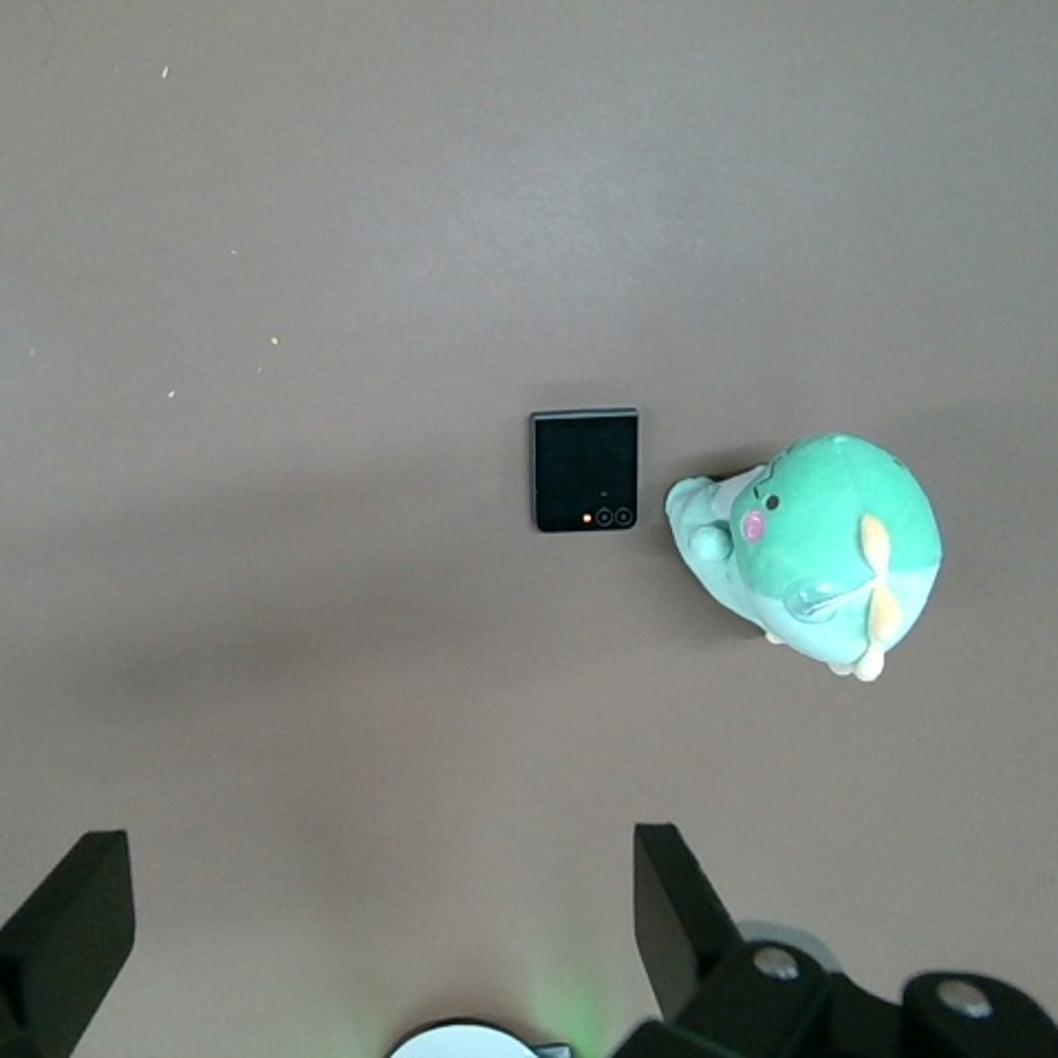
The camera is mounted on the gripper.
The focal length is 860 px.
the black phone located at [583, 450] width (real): 3 in
